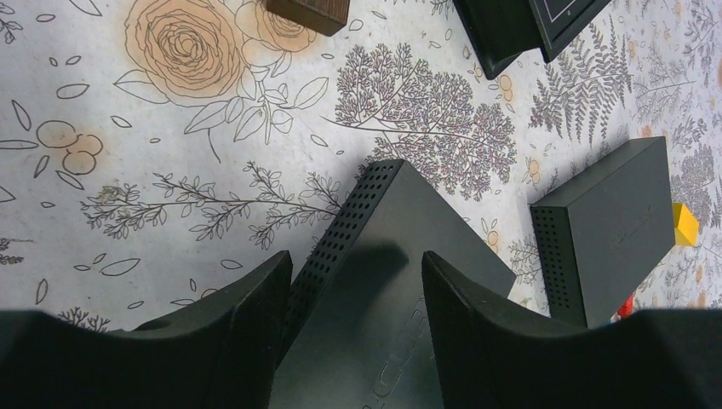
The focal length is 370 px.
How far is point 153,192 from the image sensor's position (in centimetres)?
12.5

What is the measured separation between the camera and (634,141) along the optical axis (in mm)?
310

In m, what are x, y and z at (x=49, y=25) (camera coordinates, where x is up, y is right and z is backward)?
(0.055, -0.094, -0.109)

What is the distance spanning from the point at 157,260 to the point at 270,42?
9.3cm

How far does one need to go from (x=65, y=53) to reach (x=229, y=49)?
1.97 inches

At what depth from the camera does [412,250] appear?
0.156 meters

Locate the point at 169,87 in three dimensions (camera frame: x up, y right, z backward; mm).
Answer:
(42, -67, -127)

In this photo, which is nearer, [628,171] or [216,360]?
[216,360]

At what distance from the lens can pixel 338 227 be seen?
0.513 feet

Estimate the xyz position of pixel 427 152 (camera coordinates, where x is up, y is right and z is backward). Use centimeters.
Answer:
(2.9, 3.4, -19.2)

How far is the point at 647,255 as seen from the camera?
0.290 meters

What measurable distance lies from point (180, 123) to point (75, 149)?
32 mm

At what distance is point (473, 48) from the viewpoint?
208 mm

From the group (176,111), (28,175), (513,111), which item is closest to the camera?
(28,175)

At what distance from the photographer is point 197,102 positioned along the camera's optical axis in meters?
0.132

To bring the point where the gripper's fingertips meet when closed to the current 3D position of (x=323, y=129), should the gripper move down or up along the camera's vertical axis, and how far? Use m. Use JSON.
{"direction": "up", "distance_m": 0.053}

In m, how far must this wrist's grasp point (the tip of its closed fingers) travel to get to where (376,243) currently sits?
0.010

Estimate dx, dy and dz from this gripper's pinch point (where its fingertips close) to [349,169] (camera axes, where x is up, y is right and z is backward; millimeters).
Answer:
(37, -4, -18)

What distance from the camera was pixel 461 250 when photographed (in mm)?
172

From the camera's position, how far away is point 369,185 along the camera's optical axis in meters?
0.160

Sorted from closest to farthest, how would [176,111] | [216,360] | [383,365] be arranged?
[216,360], [176,111], [383,365]

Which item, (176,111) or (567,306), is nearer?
(176,111)

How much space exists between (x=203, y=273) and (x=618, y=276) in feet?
0.910

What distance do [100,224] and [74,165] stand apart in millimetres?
20

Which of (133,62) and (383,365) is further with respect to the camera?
(383,365)

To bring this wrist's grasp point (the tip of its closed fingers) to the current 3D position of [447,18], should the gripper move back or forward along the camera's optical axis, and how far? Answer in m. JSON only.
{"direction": "forward", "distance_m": 0.047}

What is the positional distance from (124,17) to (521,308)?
14.7cm
